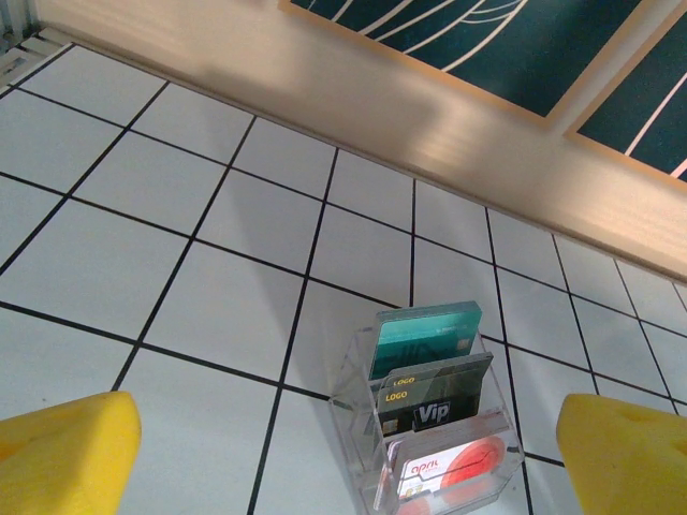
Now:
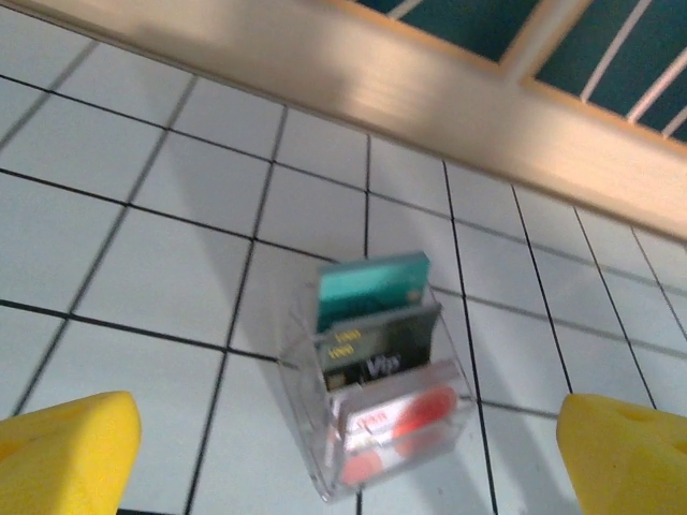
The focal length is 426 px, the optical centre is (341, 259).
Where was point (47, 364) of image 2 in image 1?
[118, 389]
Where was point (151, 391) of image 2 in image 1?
[211, 421]
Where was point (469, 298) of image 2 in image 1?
[512, 347]
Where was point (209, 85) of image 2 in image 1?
[267, 125]
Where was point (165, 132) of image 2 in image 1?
[227, 169]
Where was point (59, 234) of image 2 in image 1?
[131, 264]
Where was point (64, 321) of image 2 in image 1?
[134, 348]
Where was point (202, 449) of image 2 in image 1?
[256, 483]
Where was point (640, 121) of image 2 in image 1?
[685, 178]
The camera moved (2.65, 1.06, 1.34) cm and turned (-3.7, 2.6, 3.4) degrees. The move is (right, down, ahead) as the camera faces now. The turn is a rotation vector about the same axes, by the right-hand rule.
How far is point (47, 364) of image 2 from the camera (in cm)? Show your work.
Match in image 1: (118, 389)
Lens distortion: small
With the camera's turn undone = (118, 389) rotated by (3.7, -2.6, -3.4) degrees = (105, 376)
Shift in x = 105 - 47 = 58 px
Pixels from centre = 105 - 341 = -236 px
Depth = (focal length · move right - pixels from centre · move ahead) / shift = (426 · 2.65 - (-236) · 1.34) / 58 = (1128.9 - (-316.24)) / 58 = 1445.14 / 58 = 24.9 cm
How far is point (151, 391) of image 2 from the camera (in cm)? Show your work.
Match in image 1: (211, 421)
Lens distortion: small
With the camera's turn undone = (211, 421) rotated by (3.7, -2.6, -3.4) degrees = (202, 400)
Shift in x = 202 - 151 = 51 px
Pixels from centre = 202 - 341 = -139 px
Depth = (focal length · move right - pixels from centre · move ahead) / shift = (426 · 2.65 - (-139) · 1.34) / 51 = (1128.9 - (-186.26)) / 51 = 1315.16 / 51 = 25.8 cm
